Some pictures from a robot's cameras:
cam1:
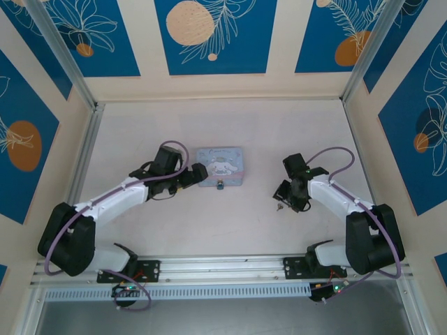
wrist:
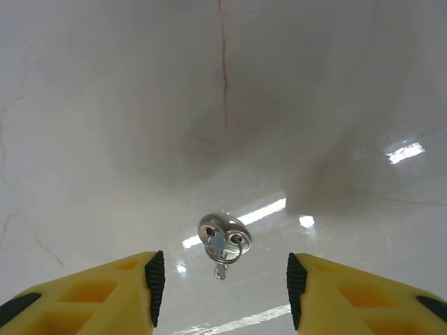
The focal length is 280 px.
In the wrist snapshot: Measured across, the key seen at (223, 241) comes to 0.9 inches.
